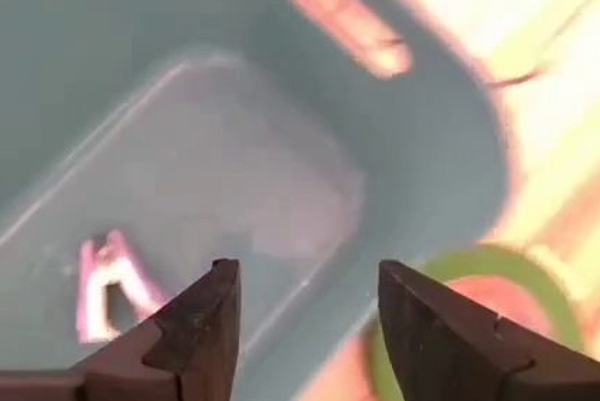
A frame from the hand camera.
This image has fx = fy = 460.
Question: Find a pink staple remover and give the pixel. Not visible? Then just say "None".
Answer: x=105, y=285

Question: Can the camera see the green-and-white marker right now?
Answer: no

